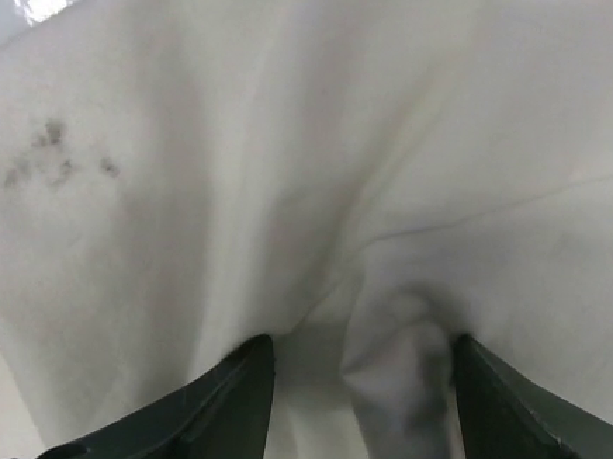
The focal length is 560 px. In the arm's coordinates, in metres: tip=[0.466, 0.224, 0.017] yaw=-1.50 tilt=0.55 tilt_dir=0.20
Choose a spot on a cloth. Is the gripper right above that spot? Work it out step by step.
Cloth: at (363, 152)
Where the gripper would land: (361, 350)
Error right in the image: about 0.002 m
Error up in the image: about 0.053 m
Image right, in the arm's axes = (cos(yaw), sin(yaw)) = (cos(-1.50), sin(-1.50)) = (0.071, -0.997)
Image up, in the arm's axes = (-sin(yaw), cos(yaw)) = (0.997, 0.071)
Move = error right * image right + error up * image up = 0.002 * (0.071, -0.997) + 0.053 * (0.997, 0.071) = (0.053, 0.002) m
Target = tip + move = (0.466, 0.224) + (0.053, 0.002) = (0.519, 0.226) m
Distance to move = sqrt(0.053^2 + 0.002^2) = 0.053 m
Lined up (within 0.02 m)? 0.053 >= 0.02, so no
